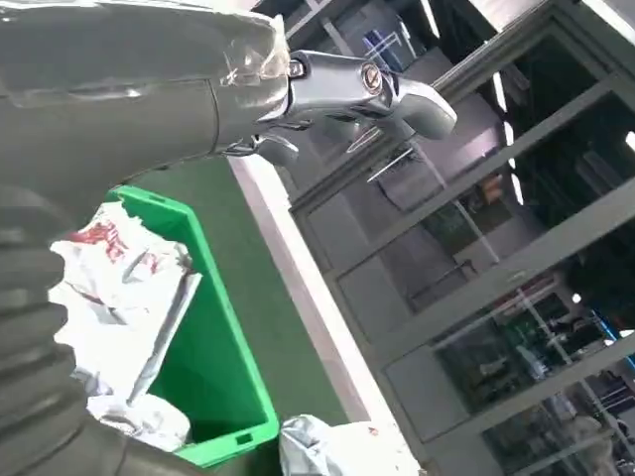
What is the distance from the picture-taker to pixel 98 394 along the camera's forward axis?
0.919ft

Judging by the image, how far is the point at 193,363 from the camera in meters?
0.430

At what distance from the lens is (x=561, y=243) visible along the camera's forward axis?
1.998 meters

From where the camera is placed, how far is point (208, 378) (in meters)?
0.419

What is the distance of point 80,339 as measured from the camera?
0.941 ft

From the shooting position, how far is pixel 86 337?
0.289m
